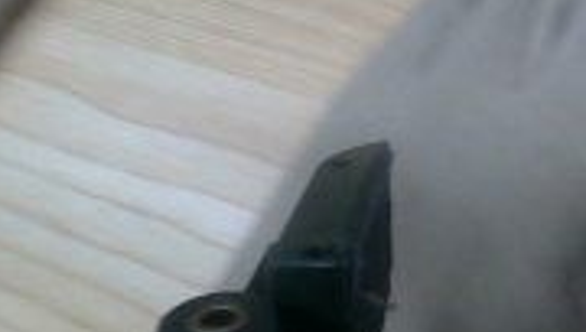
1. The spot at pixel (x=229, y=310) is how far from the spot at pixel (x=502, y=239) in meters? No need to be exact.
0.07
2. Work out how far the spot at pixel (x=551, y=301) is from the camera's viewpoint. I need it in meters. No need to be exact.
0.11
3. Which is farther from the spot the photo was taken from, the spot at pixel (x=229, y=310) or the spot at pixel (x=239, y=206)?
spot at pixel (x=239, y=206)
4. Is the spot at pixel (x=258, y=60) nearer to the point the photo was taken from than the spot at pixel (x=502, y=239)? Answer yes or no.
no
5. Tell me how far into the scene the spot at pixel (x=190, y=213) sits, measured from the camera. I need it in meters. No need to be exact.
0.15
